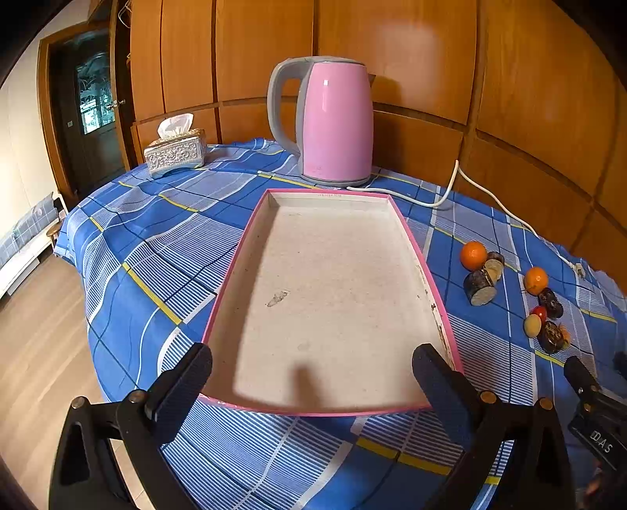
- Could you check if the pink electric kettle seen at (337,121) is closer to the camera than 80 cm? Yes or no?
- Yes.
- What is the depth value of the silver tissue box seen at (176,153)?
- The silver tissue box seen at (176,153) appears at a camera distance of 50.8 cm.
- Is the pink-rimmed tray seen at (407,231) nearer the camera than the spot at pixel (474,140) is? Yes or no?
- Yes.
